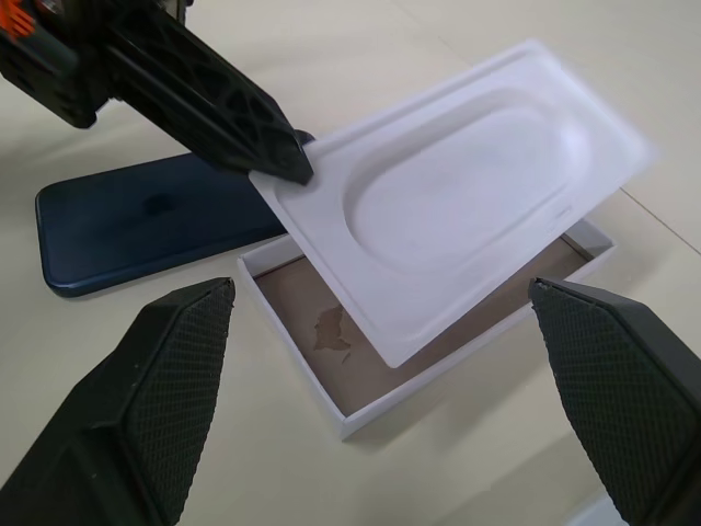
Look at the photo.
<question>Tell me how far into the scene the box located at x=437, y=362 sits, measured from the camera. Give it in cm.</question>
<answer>About 17 cm.</answer>
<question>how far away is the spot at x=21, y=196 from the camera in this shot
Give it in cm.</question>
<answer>Roughly 24 cm from the viewpoint.</answer>
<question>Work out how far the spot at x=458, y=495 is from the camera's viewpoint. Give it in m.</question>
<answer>0.16 m.</answer>
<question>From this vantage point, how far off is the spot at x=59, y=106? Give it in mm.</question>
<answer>I'd say 137 mm.</answer>
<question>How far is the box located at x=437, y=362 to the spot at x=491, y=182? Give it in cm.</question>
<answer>About 8 cm apart.</answer>
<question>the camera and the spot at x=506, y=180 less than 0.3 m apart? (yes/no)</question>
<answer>Yes</answer>
